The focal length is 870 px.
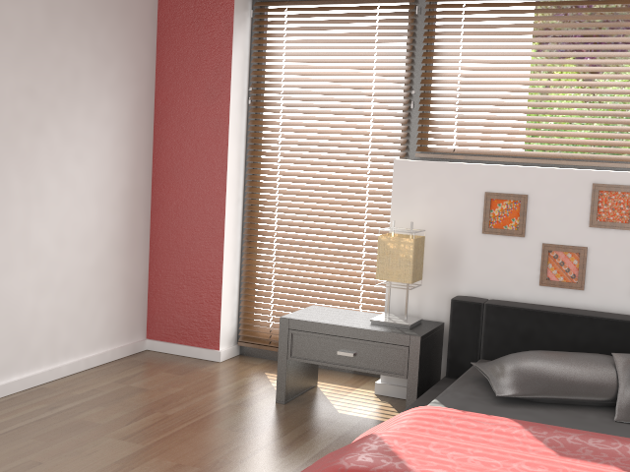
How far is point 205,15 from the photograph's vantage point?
15.9 feet

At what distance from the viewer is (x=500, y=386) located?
3387 millimetres

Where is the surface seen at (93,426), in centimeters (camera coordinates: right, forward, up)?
(-95, 373, -82)

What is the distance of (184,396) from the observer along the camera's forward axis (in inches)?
167

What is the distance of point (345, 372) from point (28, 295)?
69.7 inches

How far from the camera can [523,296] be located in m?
4.16

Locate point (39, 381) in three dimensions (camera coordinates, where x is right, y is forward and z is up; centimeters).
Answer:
(-136, 429, -72)

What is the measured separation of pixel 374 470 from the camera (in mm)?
2438

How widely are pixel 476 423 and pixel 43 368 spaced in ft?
7.71

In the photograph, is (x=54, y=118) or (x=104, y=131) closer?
(x=54, y=118)

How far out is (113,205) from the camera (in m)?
4.75

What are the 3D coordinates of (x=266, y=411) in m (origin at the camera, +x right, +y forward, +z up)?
(-0.23, 4.08, -0.82)

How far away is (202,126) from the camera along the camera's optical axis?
4.90 m

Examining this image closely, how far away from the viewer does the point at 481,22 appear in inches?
176

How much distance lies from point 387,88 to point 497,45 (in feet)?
1.99

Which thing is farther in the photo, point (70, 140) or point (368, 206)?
point (368, 206)

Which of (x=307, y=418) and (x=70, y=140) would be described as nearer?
(x=307, y=418)

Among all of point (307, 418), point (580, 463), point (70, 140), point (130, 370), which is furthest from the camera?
point (130, 370)

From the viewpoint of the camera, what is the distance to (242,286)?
507 centimetres

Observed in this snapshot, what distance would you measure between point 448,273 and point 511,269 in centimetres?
31

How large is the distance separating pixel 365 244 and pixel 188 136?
1.19 meters

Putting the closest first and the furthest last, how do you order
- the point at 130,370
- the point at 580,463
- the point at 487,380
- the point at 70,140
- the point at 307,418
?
the point at 580,463
the point at 487,380
the point at 307,418
the point at 70,140
the point at 130,370

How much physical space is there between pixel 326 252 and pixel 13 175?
67.9 inches
